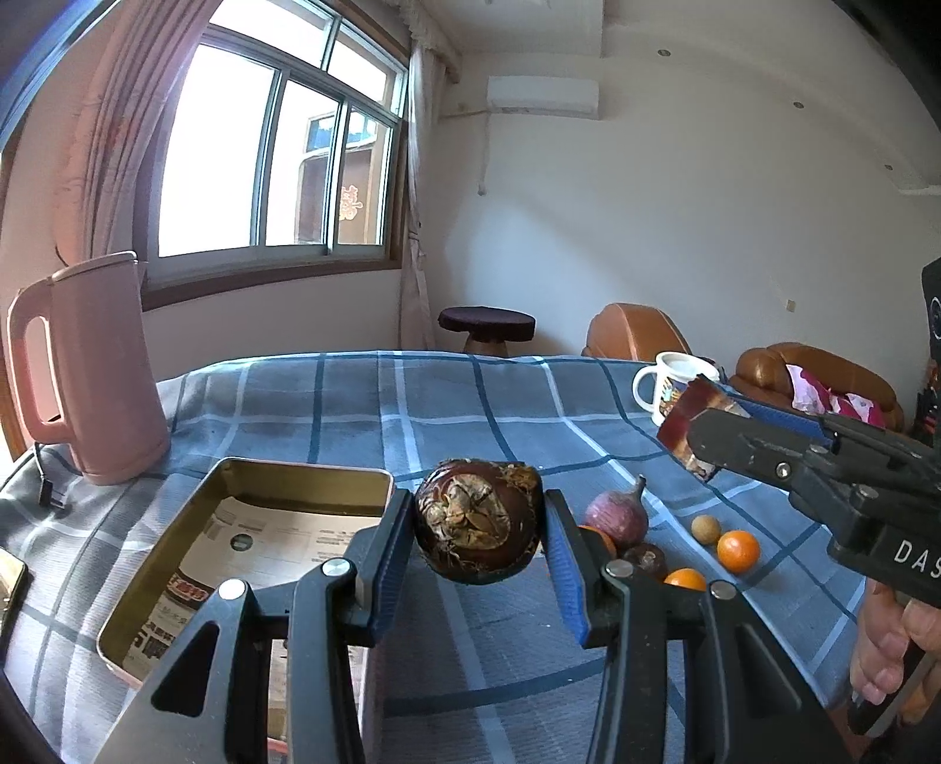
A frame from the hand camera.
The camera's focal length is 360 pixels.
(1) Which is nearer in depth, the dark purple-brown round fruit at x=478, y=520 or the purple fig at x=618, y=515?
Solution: the dark purple-brown round fruit
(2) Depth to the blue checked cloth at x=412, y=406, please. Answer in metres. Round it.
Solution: 0.43 m
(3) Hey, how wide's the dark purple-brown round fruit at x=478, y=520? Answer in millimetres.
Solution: 39 mm
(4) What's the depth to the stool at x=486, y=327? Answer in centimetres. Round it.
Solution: 215 cm
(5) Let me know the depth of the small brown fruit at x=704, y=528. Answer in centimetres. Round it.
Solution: 26 cm
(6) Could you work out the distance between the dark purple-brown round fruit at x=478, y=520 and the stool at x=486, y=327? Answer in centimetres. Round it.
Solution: 211 cm
